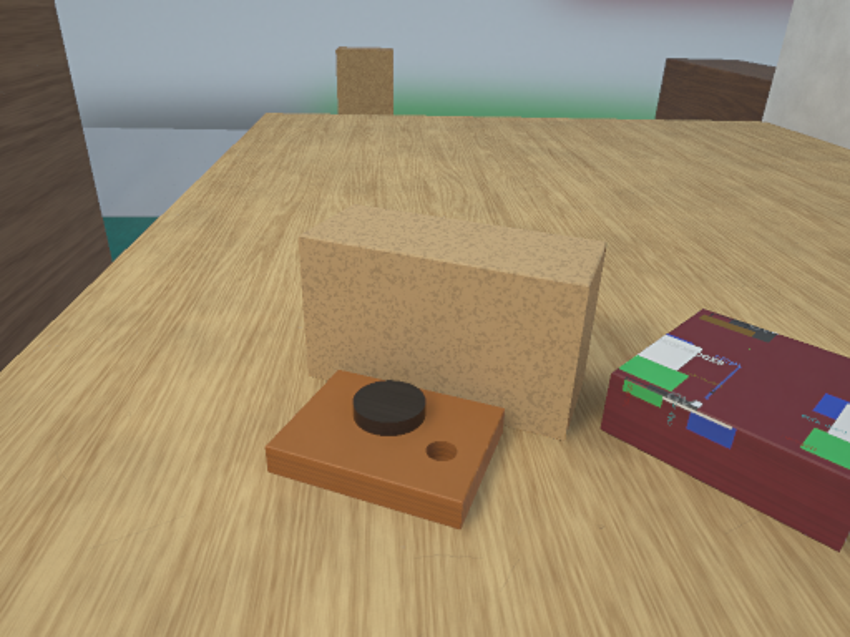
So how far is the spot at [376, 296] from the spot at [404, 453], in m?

~0.08m.

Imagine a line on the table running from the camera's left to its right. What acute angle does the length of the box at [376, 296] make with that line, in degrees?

~22°.

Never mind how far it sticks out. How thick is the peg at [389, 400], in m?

~0.03m.

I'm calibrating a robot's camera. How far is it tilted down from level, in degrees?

~27°.

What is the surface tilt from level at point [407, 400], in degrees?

~0°.

